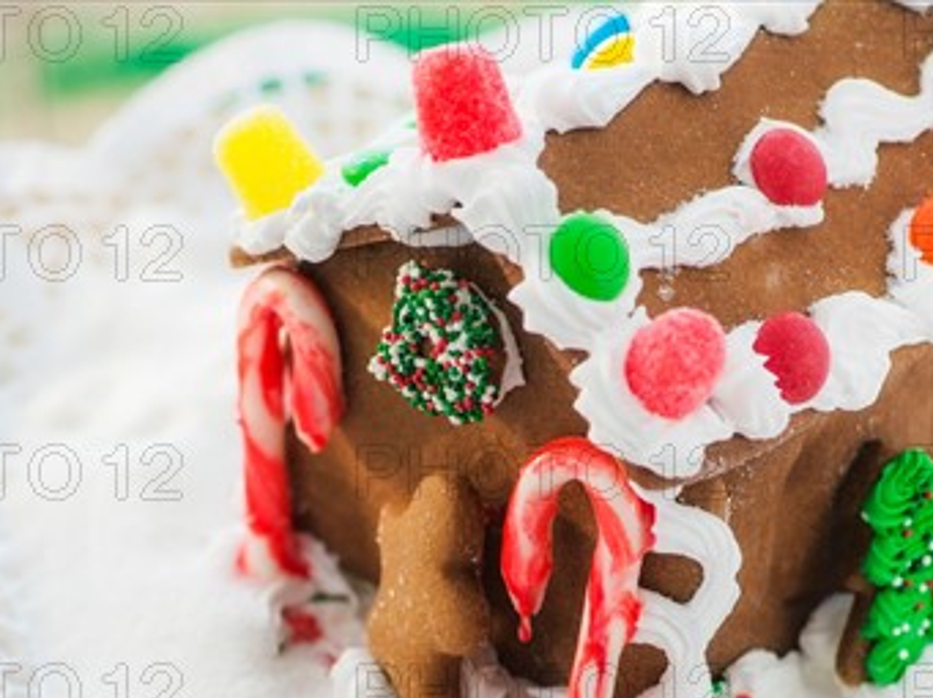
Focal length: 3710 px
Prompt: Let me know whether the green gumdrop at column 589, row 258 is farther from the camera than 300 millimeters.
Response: Yes

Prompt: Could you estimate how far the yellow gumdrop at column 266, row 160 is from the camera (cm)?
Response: 71.6 centimeters

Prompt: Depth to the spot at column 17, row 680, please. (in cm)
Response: 75.0 centimeters

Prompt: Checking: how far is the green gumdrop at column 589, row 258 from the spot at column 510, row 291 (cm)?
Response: 2.2 centimeters

